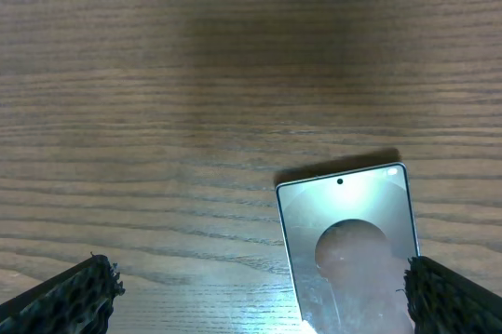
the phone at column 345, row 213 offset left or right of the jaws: right 2 inches
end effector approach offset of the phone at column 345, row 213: 3 inches
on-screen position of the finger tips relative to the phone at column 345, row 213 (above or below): below
